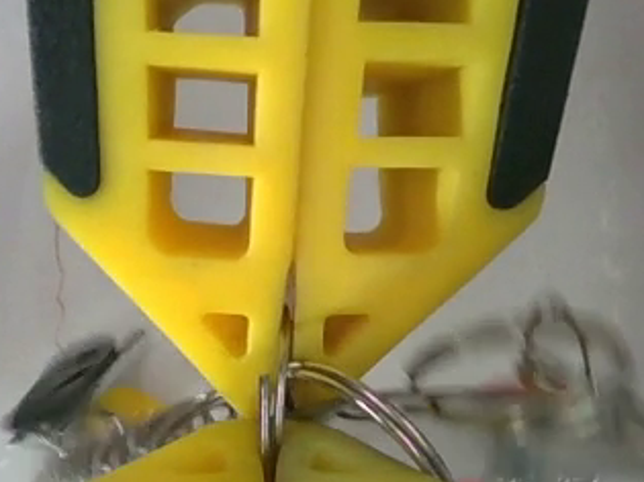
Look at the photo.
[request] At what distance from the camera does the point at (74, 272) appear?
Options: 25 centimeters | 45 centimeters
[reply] 25 centimeters
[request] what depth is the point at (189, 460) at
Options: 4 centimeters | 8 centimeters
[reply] 8 centimeters
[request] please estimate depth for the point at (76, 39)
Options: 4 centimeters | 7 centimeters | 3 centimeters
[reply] 7 centimeters
